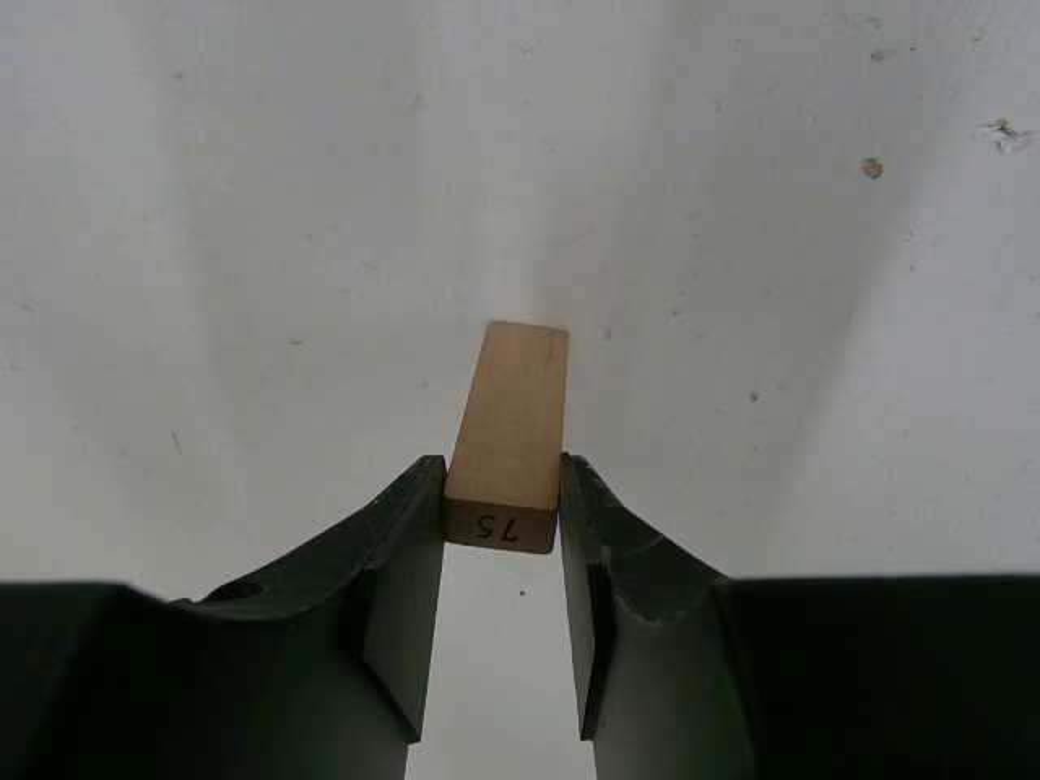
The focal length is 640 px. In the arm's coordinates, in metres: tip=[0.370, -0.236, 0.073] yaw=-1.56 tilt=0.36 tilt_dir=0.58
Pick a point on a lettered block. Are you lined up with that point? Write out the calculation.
Lettered block: at (504, 475)
Spot straight below the gripper: (499, 468)
Offset right in the picture: about 0.003 m
Offset up in the picture: about 0.005 m
Picture right, in the arm's axes = (cos(yaw), sin(yaw)) = (cos(-1.56), sin(-1.56)) = (0.011, -1.000)
Picture up, in the arm's axes = (-sin(yaw), cos(yaw)) = (1.000, 0.011)
Move = offset right * picture right + offset up * picture up = 0.003 * (0.011, -1.000) + 0.005 * (1.000, 0.011) = (0.005, -0.003) m
Target = tip + move = (0.370, -0.236) + (0.005, -0.003) = (0.375, -0.239) m
Distance to move = sqrt(0.005^2 + (-0.003)^2) = 0.006 m
Lined up (within 0.02 m)? 0.006 < 0.02, so yes
